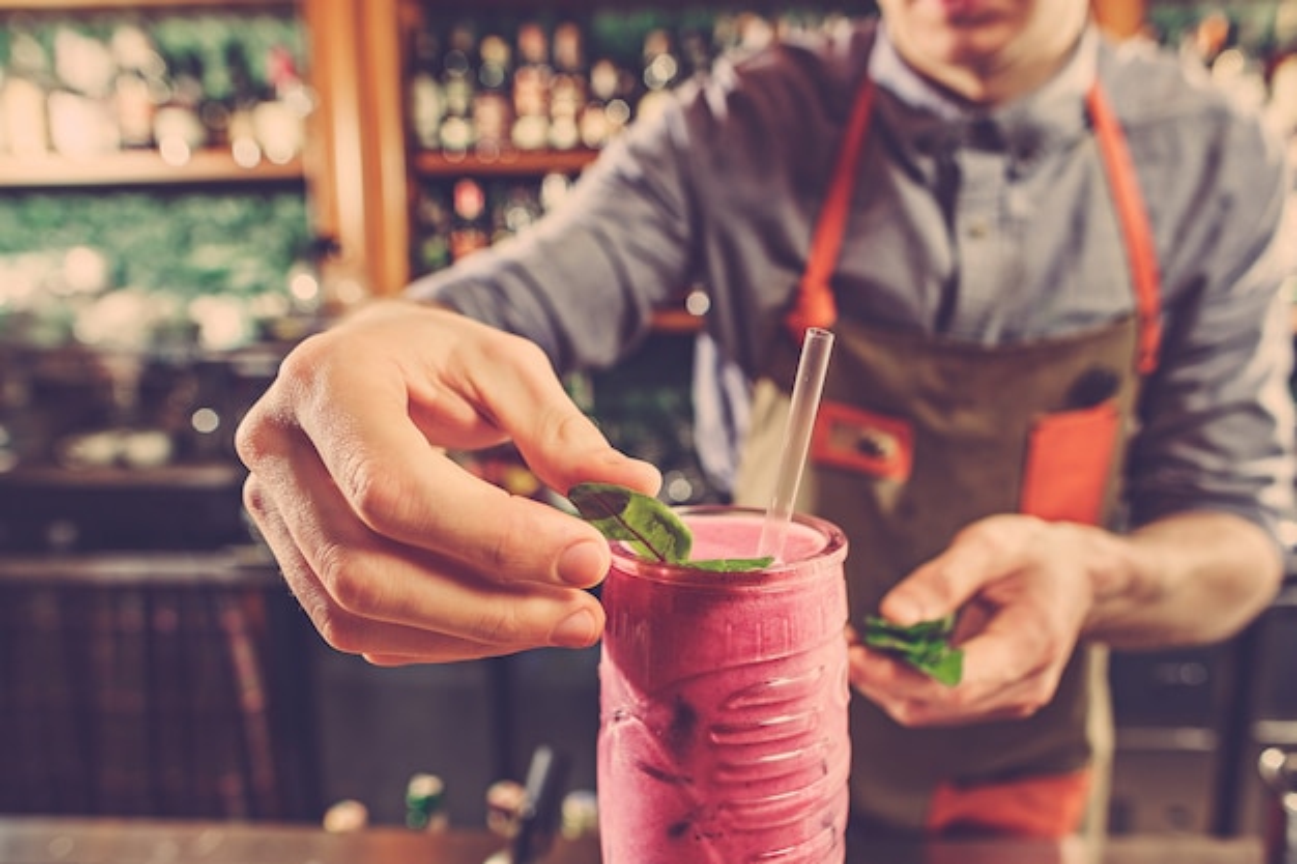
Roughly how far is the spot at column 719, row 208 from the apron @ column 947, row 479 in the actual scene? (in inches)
10.3

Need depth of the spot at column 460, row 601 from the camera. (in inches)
22.9

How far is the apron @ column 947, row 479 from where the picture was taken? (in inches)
41.5

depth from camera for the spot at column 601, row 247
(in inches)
42.0

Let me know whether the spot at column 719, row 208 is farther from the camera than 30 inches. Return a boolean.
True

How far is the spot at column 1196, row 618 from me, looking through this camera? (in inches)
38.4

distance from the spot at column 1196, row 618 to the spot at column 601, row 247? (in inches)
19.0

